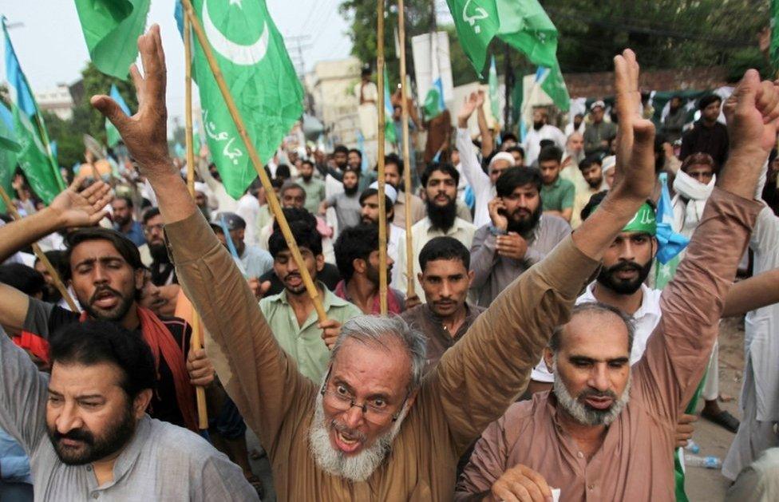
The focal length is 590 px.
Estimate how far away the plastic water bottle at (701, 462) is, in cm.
400.8
